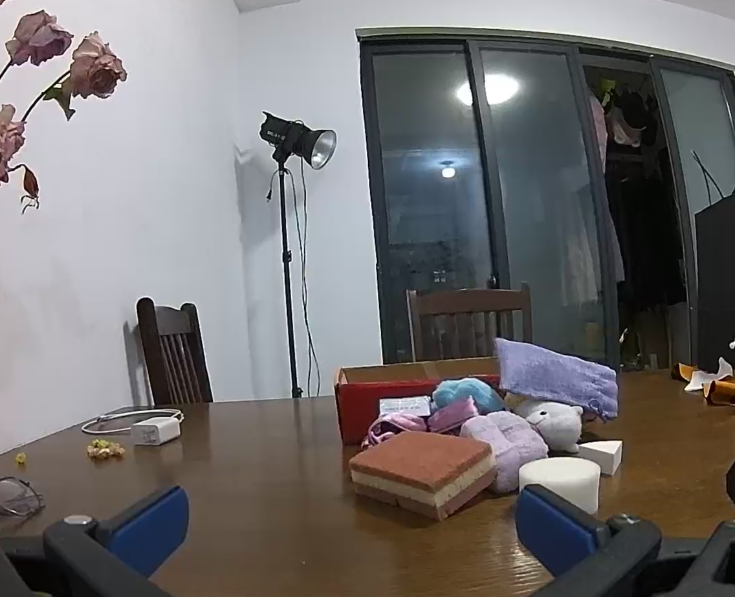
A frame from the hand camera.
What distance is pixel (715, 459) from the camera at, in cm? 38.3 cm.
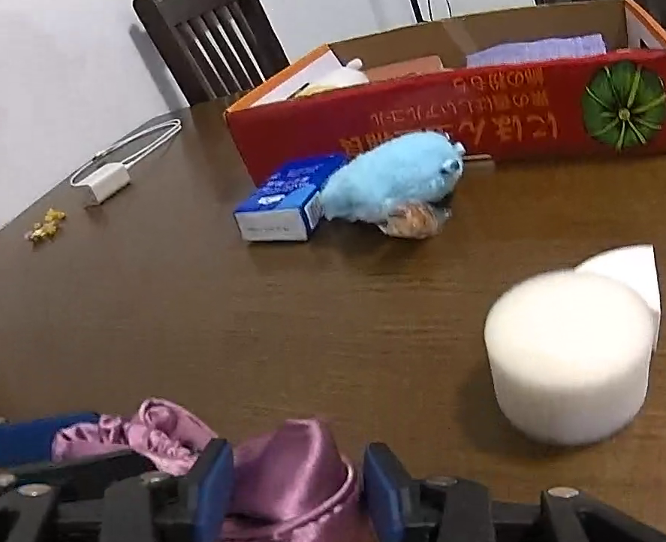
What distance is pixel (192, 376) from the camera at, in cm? 26.4 cm.
